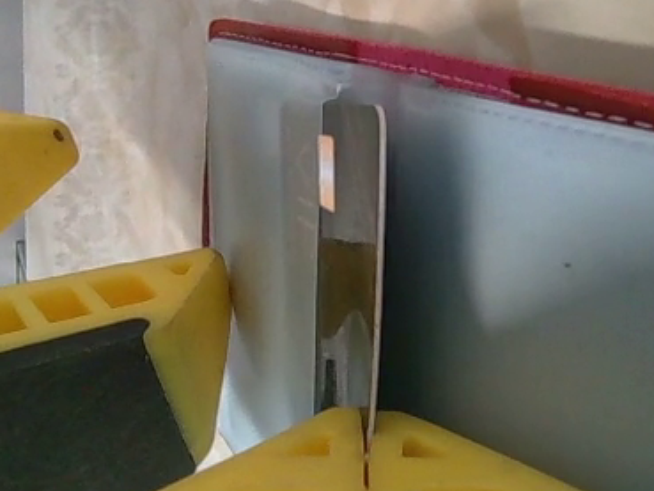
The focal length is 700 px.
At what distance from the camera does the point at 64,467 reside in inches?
4.62

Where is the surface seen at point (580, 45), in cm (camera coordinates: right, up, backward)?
(3.0, 2.4, -7.9)

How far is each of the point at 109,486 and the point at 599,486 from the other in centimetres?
8.4

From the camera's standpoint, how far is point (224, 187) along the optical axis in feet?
0.52

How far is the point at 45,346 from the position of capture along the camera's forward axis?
4.41 inches

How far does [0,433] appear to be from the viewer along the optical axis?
0.11m

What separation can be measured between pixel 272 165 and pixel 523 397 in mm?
69

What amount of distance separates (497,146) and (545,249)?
0.01 metres

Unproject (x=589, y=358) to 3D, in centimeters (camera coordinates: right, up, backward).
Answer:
(2.9, -1.2, -7.7)

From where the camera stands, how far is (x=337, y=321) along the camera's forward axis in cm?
11.3

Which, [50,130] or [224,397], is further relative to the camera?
[50,130]

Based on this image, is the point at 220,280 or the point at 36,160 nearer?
the point at 220,280

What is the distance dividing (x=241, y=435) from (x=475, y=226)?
0.307ft

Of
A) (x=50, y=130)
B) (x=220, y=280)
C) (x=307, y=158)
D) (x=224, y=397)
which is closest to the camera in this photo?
(x=307, y=158)

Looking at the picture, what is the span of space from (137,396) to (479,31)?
0.268 ft

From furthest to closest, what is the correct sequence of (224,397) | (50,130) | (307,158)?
(50,130)
(224,397)
(307,158)

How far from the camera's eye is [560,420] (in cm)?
8.1

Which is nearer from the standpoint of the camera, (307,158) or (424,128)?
(424,128)

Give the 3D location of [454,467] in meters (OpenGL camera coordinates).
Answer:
(0.014, -0.024, -0.076)

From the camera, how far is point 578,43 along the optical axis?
0.260ft

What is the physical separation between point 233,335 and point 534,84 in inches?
3.87

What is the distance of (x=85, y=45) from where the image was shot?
323 mm

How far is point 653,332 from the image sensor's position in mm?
69
